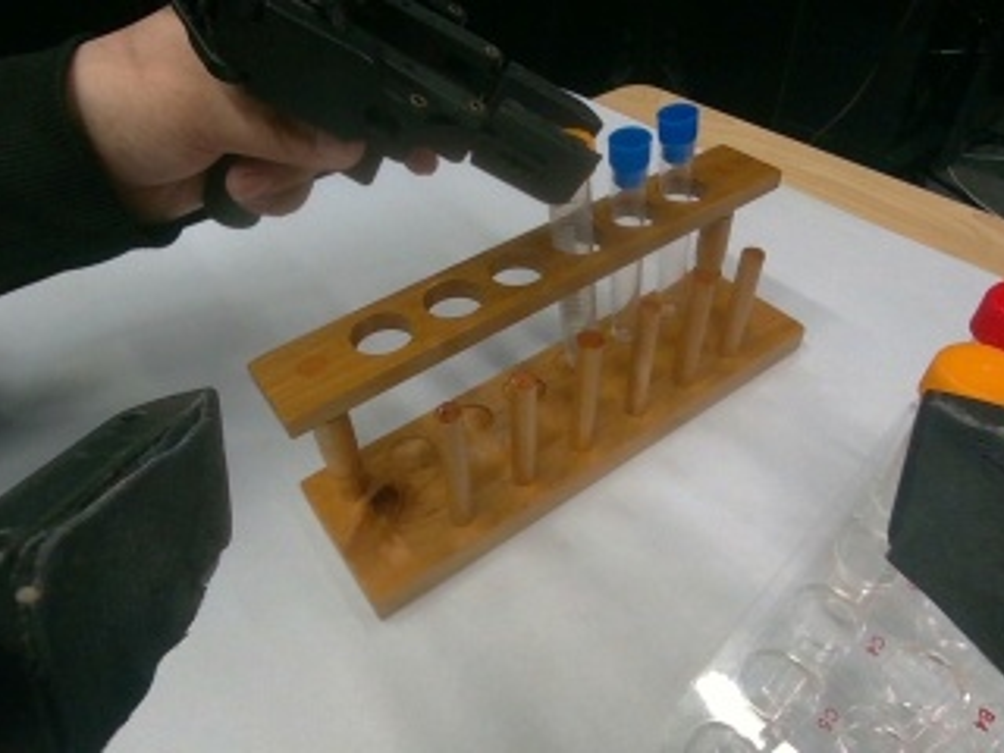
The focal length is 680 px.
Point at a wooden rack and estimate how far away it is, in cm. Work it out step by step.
Pixel: (421, 497)
Edge pixels: (305, 494), (757, 281)
Apparent span = √((757 - 305)² + (494 - 281)²) = 500 px
Physical span ≈ 20.8 cm
Distance = focal length × physical span / apparent span = 680 × 20.8 / 500 = 28.3 cm
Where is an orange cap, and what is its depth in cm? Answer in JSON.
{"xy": [977, 371], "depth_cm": 15.8}
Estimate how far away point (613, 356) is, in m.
0.325
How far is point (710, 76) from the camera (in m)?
1.483
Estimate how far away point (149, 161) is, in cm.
22.9
